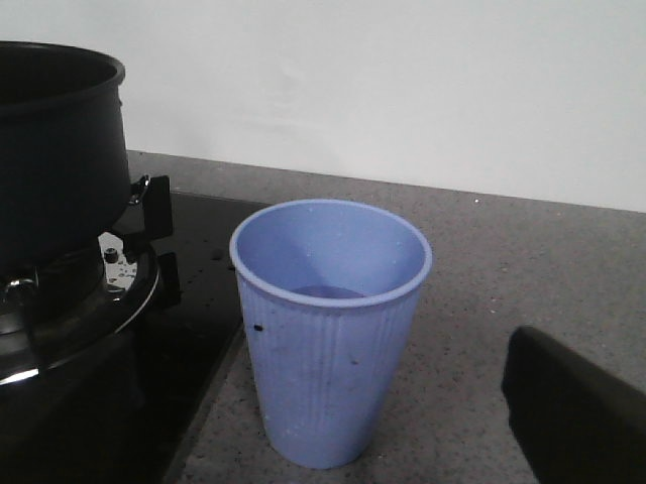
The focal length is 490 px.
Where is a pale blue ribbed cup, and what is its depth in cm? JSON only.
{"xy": [333, 271], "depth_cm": 25.2}
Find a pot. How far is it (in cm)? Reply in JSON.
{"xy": [64, 161], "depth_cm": 23.7}
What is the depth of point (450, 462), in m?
0.238
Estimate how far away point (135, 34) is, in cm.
51.4
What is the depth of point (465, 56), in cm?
48.4
